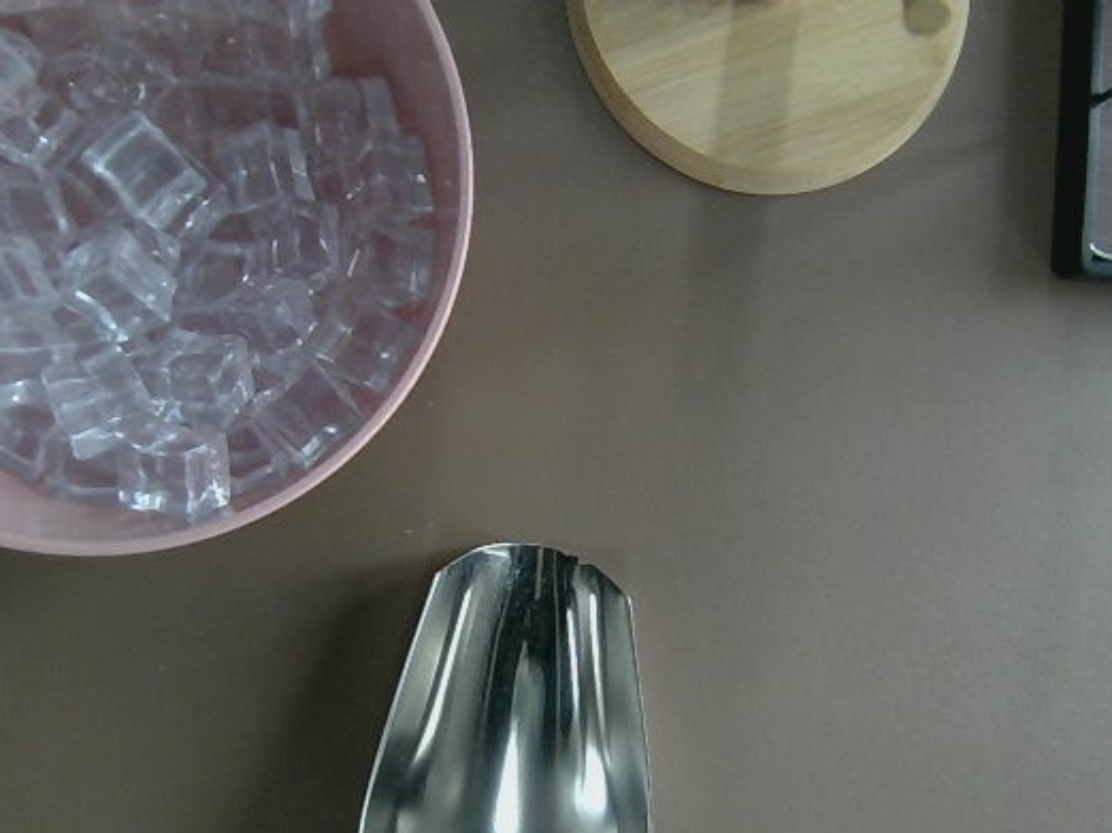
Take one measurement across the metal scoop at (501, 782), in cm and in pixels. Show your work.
Real size ≈ 9.5 cm
Endpoints: (377, 752), (648, 819)
Size in the image = √((648 - 377)² + (819 - 752)²) = 279 px
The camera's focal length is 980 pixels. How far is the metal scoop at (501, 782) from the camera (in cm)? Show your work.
Depth = focal length · real size / size in the image = 980 · 9.5 / 279 = 33.4 cm
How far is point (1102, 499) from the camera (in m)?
0.39
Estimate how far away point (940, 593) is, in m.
0.38
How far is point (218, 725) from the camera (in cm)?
35.5
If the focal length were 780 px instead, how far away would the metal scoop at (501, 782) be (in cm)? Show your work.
Depth = focal length · real size / size in the image = 780 · 9.5 / 279 = 26.6 cm
